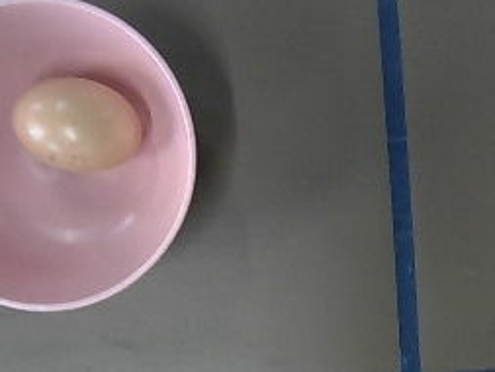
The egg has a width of 6 cm.
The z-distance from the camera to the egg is 41 cm.
